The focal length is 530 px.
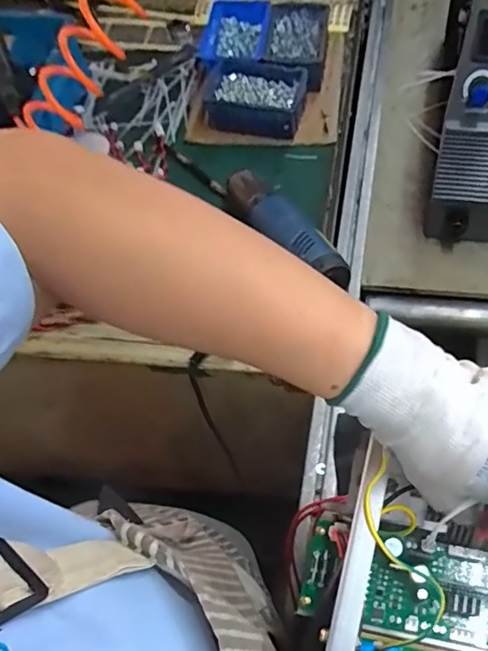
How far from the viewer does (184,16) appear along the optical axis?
45.49 inches

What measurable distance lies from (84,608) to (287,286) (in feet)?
0.556

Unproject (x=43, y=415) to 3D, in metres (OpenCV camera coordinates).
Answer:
(-0.313, 0.162, 0.916)

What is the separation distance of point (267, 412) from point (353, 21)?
2.392 feet

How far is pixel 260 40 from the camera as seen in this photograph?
1005 millimetres

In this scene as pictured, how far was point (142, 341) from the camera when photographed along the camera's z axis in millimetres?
744

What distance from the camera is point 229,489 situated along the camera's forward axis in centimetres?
108.3

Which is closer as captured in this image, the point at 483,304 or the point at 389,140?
the point at 483,304

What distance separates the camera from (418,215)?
795 millimetres

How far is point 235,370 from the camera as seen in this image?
2.267ft

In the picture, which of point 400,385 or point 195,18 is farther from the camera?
point 195,18

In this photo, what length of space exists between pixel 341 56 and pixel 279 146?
0.818ft

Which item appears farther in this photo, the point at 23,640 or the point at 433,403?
the point at 433,403

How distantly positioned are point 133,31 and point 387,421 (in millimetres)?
1090

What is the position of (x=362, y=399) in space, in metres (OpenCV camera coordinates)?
(0.060, 0.038, 0.253)

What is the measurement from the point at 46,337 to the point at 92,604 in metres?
0.572

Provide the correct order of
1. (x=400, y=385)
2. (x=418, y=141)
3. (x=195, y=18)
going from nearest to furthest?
(x=400, y=385), (x=418, y=141), (x=195, y=18)

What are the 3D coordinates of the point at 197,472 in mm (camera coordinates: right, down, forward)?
(-86, 300, 1036)

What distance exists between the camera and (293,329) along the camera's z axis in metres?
0.253

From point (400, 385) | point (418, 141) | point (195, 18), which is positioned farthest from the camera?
point (195, 18)

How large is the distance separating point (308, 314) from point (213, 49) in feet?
2.934

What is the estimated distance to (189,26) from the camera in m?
1.117

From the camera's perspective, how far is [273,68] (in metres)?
0.930
